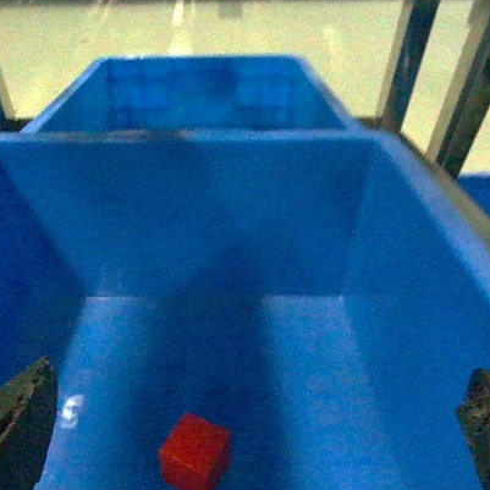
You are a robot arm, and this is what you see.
Question: Determine the left-right offset of the red magnetic block seen at (x=196, y=452) from the fingertips. Answer in m.
Answer: The sideways correction needed to align the end effector with the red magnetic block seen at (x=196, y=452) is 0.025 m to the left.

Question: What's the approach distance from the fingertips to the red magnetic block seen at (x=196, y=452), in m?
Answer: Moving straight along its axis, the tool tip reaches the level of the red magnetic block seen at (x=196, y=452) after 0.139 m.

Question: The red magnetic block seen at (x=196, y=452): does the gripper go up or down in its camera picture to point straight at it?
Answer: Pointing the TCP at the red magnetic block seen at (x=196, y=452) means moving it in the image down.

